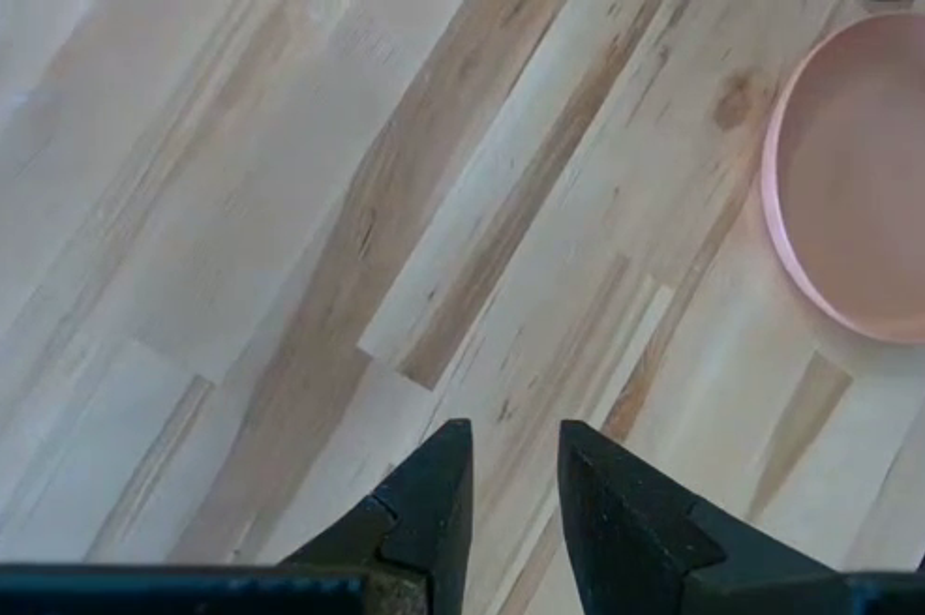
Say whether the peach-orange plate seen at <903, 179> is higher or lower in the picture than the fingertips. higher
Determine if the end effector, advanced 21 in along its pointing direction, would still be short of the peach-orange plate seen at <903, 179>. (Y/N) N
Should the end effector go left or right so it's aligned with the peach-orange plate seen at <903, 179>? right
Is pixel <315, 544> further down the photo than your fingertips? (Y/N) Y
